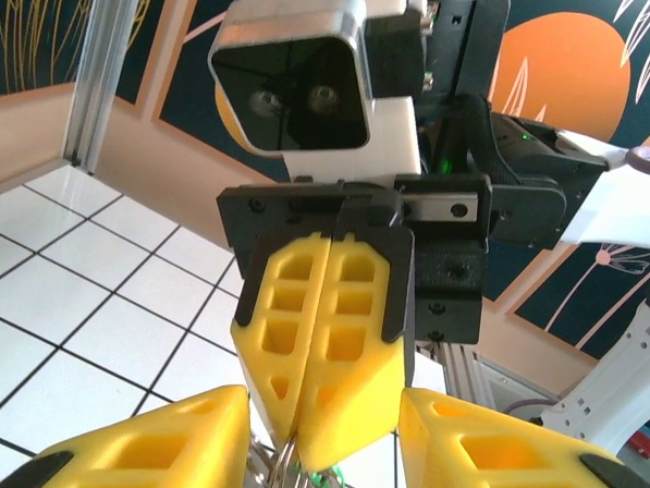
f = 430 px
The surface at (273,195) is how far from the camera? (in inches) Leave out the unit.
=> 6
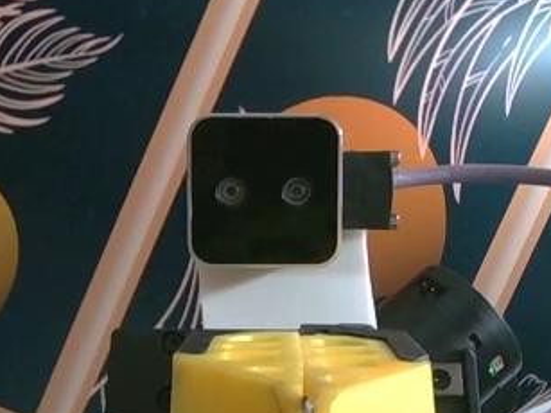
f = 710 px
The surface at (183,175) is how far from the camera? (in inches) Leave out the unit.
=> 27
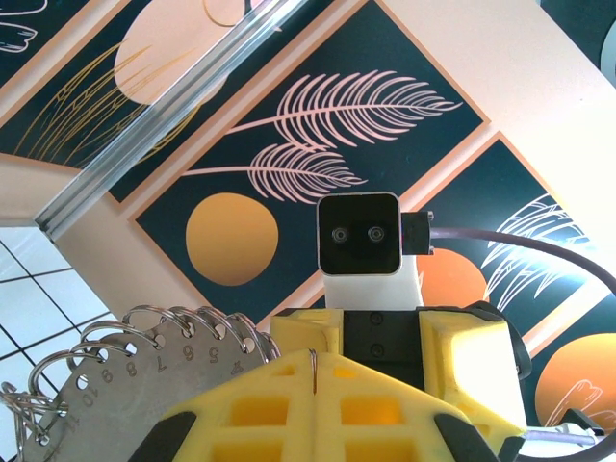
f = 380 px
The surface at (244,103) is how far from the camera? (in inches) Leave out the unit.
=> 28
